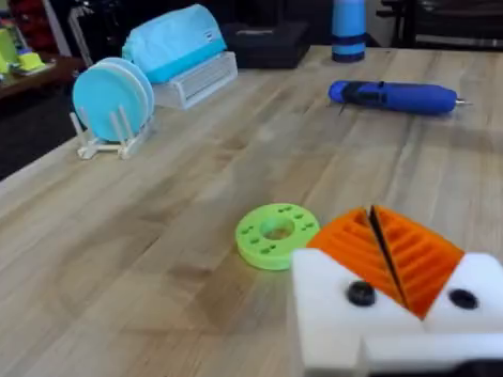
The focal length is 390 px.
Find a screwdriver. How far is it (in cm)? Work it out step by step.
Position in the image: (394, 96)
Endpoints: (395, 111), (396, 82)
Span in the image = √((396 - 395)² + (111 - 82)²) = 29 px
True span ≈ 4.6 cm
Distance = focal length · true span / span in the image = 390 · 4.6 / 29 = 61.9 cm
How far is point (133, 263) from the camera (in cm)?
41.8
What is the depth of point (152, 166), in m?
0.58
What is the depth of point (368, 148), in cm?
56.2
